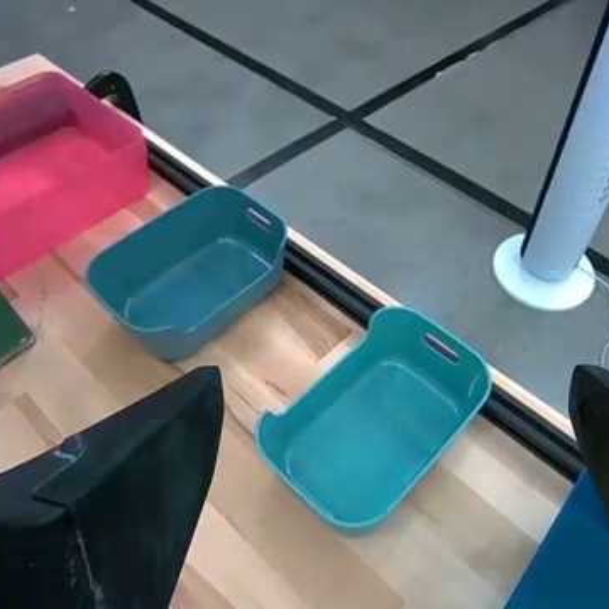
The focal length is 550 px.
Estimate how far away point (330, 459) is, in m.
0.40
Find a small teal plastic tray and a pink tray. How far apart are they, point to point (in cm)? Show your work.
Small teal plastic tray: pixel (354, 442), depth ≈ 41.1 cm
Pink tray: pixel (43, 149), depth ≈ 62.0 cm
Gap across the image ≈ 45.0 cm
Depth gap = 62.0 - 41.1 = 20.9 cm
Distance = √(gap across the image² + depth gap²) = √(45.0² + 20.9²) = 49.6 cm
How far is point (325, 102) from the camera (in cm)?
221.6
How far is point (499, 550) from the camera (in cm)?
36.8
